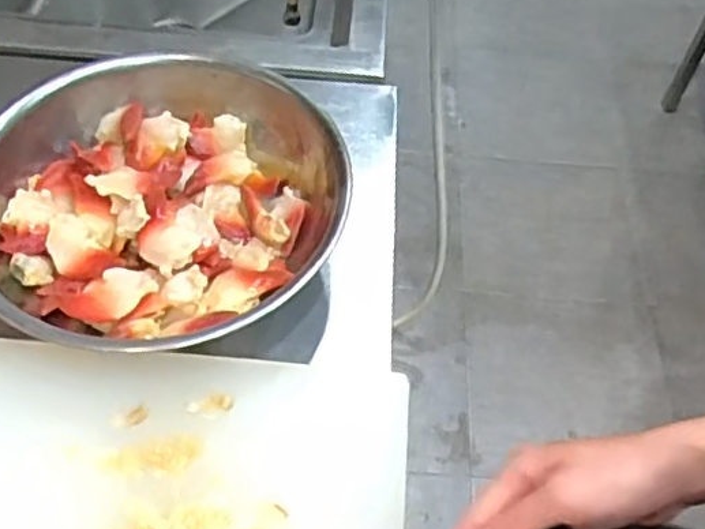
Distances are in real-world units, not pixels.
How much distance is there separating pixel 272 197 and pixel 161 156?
96 millimetres

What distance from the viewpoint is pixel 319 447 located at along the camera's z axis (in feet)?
1.69

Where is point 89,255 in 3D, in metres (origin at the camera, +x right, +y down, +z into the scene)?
(-0.196, -0.007, 0.572)

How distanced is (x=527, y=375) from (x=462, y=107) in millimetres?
772

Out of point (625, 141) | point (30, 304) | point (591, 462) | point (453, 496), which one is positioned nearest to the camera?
point (591, 462)

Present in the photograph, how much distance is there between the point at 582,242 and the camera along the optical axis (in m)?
1.72

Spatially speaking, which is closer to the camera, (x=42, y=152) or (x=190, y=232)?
(x=190, y=232)

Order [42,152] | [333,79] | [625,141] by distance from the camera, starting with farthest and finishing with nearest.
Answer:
[625,141] > [333,79] > [42,152]

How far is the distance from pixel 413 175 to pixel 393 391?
51.22 inches

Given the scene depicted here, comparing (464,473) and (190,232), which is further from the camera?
(464,473)

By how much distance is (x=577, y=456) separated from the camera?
42.0 centimetres

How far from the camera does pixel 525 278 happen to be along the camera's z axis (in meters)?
1.65

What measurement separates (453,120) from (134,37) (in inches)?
49.41

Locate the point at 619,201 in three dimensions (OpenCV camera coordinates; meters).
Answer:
(0.642, -0.152, 1.804)

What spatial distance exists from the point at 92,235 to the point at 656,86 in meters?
1.86

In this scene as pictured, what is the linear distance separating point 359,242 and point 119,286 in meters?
0.20

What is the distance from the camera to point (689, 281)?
1649mm

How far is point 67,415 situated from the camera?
55.2cm

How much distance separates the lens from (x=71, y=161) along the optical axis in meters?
0.61

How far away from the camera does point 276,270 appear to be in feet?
1.91

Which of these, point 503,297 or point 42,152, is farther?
point 503,297

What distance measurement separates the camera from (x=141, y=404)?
1.692 feet

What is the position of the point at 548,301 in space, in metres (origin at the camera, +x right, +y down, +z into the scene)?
(0.420, 0.080, 1.615)
